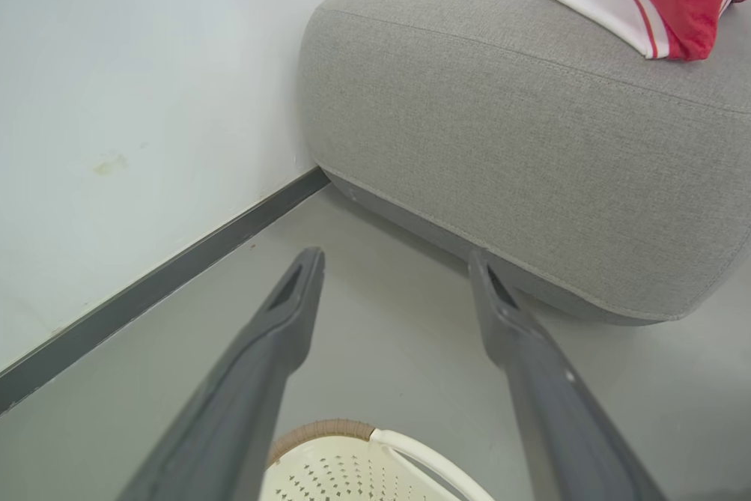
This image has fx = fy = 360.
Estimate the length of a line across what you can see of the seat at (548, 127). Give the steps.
Real span: about 31.5 cm
Endpoints: (535, 295), (558, 4)
Span in the image = sqrt((558 - 535)^2 + (295 - 4)^2) = 292 px
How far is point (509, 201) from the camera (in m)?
0.39
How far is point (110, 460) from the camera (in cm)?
38.5
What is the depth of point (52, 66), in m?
0.33
